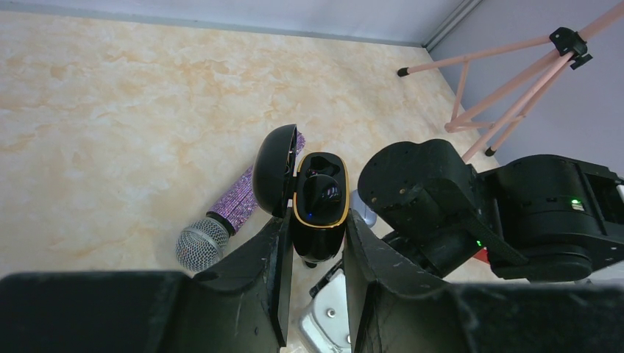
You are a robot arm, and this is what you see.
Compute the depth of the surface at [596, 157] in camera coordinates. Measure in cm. 70.2 centimetres
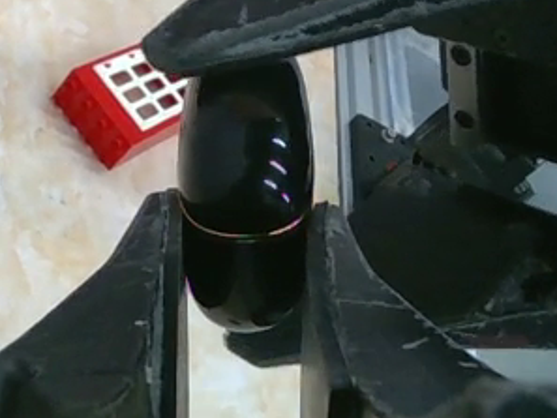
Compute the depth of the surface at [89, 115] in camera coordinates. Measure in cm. 52.0 centimetres
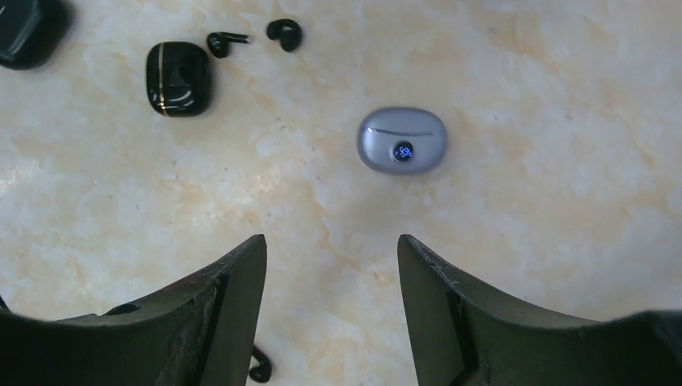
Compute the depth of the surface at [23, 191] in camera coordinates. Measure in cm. 27.2 centimetres
